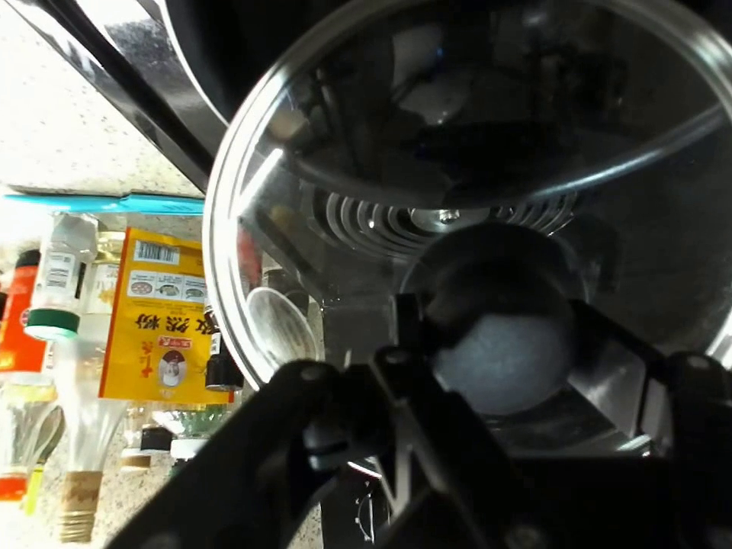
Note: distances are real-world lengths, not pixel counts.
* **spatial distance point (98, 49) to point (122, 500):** 63.9 centimetres
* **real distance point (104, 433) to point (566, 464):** 54.3 centimetres
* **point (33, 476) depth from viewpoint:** 56.0 centimetres
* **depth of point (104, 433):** 54.2 centimetres
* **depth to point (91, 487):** 51.7 centimetres
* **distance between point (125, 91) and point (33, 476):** 43.5 centimetres
